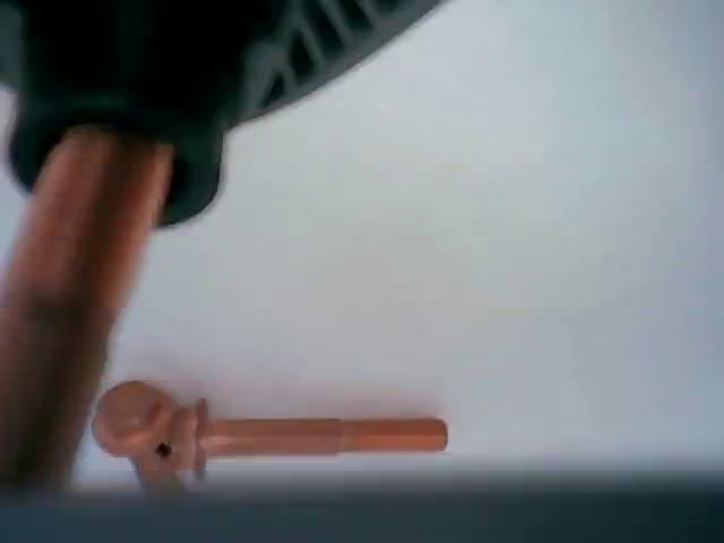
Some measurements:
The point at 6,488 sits 6.0 centimetres from the camera.
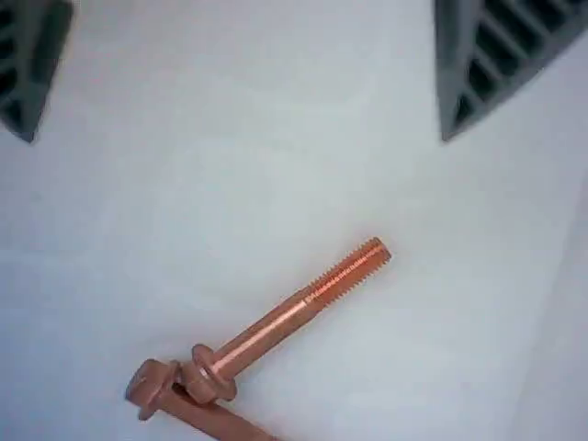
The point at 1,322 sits 19.0 centimetres from the camera.
